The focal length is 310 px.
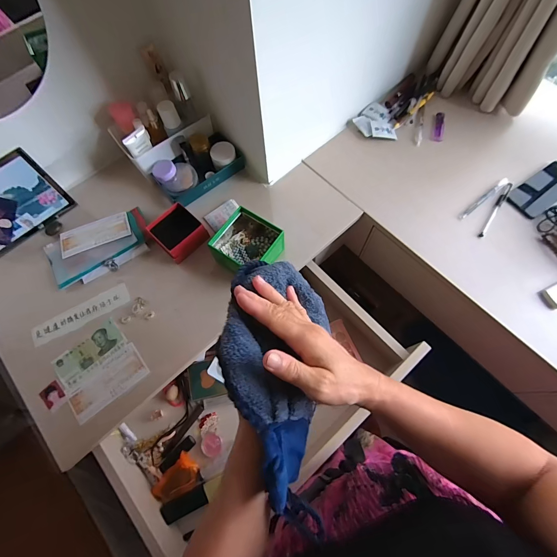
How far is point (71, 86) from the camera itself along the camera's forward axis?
563mm

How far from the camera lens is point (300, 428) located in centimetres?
31.5

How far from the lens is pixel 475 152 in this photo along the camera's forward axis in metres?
0.687

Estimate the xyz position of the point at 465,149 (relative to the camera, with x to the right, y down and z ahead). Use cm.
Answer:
(42.2, -29.1, 69.2)

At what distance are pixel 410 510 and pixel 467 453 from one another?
0.074 metres

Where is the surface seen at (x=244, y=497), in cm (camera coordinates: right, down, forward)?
(-3.3, 21.3, 29.8)

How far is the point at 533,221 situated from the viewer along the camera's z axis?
0.629 meters

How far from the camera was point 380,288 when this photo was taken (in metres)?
1.092

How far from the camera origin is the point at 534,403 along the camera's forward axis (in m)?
0.629

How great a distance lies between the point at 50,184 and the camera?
64.1 cm

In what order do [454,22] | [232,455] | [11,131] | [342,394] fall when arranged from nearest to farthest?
[342,394]
[232,455]
[11,131]
[454,22]

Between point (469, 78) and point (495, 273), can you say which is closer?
point (495, 273)

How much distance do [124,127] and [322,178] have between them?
16.99 inches

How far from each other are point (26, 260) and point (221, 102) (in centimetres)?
55.5

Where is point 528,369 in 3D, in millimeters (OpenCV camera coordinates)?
(475, 174, 583)

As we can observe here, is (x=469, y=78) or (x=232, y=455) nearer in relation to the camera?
(x=232, y=455)

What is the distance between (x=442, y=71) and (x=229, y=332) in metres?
0.838

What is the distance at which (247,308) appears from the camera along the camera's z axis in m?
0.290

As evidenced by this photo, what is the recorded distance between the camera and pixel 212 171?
692mm

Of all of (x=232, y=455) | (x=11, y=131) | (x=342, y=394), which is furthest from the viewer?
(x=11, y=131)

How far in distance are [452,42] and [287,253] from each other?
1.992 feet

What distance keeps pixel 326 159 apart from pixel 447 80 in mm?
372
